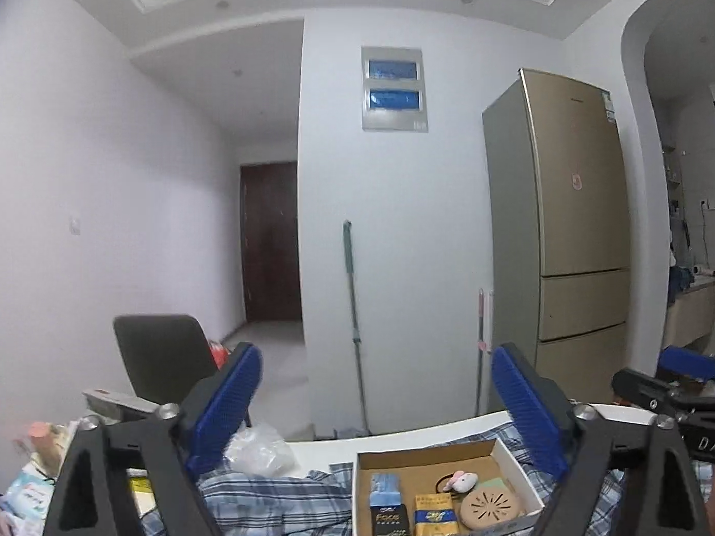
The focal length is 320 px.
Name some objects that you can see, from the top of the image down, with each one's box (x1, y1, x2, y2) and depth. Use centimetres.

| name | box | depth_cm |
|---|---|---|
| gold refrigerator | [483, 70, 630, 402] | 103.9 |
| black office chair | [113, 315, 218, 404] | 80.1 |
| clear plastic bag | [224, 422, 296, 477] | 41.2 |
| round wooden coaster | [459, 488, 522, 530] | 30.6 |

